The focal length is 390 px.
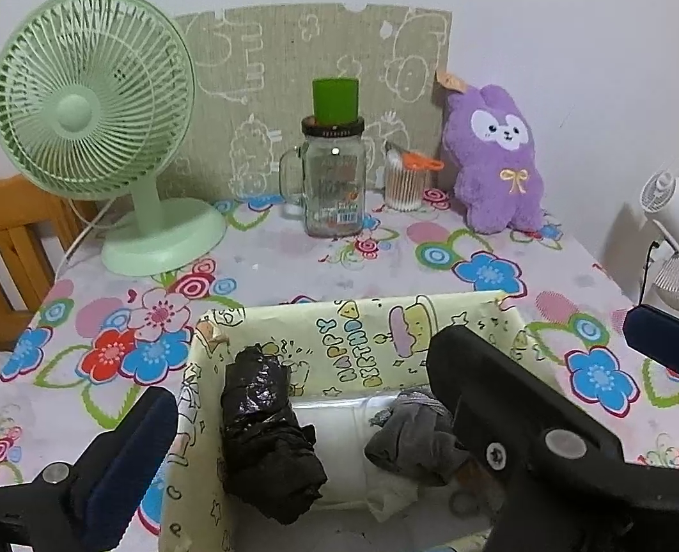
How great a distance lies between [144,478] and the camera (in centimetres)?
8.0

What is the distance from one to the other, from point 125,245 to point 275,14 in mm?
356

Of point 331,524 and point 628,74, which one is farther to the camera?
point 628,74

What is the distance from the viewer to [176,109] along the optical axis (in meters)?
0.312

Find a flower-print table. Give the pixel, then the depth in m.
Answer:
[328,268], 0.427 m

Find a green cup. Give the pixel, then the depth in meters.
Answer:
(335,98), 0.392 meters

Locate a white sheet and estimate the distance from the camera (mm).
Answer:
(335, 421), 257 mm

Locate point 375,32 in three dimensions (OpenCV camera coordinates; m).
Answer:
(0.050, -0.332, 0.461)

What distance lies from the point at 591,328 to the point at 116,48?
1.686 ft

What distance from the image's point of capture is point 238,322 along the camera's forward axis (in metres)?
0.224

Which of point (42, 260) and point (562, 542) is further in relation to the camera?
point (42, 260)

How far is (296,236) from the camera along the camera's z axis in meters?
0.484

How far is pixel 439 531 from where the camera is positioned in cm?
19.6

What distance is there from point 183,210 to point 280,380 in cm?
36.1

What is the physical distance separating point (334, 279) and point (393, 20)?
364mm

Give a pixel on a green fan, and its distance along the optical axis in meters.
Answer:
(98, 133), 0.283 meters

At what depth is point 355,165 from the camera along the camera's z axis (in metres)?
0.426

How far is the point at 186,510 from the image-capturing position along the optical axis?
135 millimetres

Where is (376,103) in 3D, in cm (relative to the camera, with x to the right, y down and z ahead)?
(5.4, -24.7, 52.5)

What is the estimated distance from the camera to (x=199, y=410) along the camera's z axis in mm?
180

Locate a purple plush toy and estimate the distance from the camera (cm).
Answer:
(498, 159), 46.3 cm

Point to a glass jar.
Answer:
(332,181)

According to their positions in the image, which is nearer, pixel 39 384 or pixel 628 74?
pixel 39 384
